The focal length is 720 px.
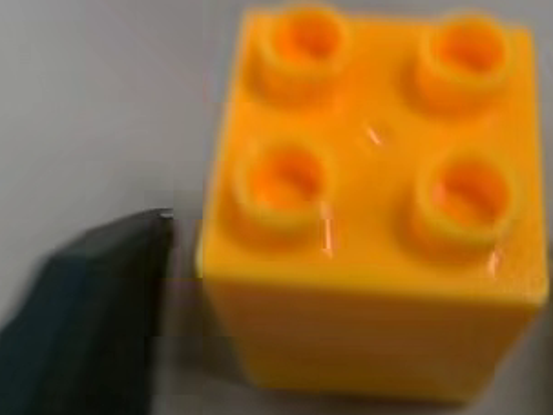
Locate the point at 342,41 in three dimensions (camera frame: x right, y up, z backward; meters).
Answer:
(0.007, 0.018, -0.077)

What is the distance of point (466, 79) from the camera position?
0.247 feet

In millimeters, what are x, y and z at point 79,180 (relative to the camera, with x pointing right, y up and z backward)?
(-27, 4, -102)

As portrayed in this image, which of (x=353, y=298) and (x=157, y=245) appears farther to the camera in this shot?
(x=157, y=245)

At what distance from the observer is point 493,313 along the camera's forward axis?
0.223 feet

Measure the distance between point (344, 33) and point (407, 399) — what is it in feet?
0.149

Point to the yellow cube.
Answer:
[373,231]

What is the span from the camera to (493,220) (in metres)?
0.068

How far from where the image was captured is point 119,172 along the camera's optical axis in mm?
102

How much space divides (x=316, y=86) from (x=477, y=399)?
0.044 meters

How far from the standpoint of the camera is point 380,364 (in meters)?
0.082

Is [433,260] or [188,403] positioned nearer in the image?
[433,260]

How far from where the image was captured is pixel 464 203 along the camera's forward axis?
72mm

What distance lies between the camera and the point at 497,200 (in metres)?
0.069

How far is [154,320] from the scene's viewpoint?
90mm

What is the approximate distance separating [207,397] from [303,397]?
0.47 inches

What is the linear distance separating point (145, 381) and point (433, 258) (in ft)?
0.124
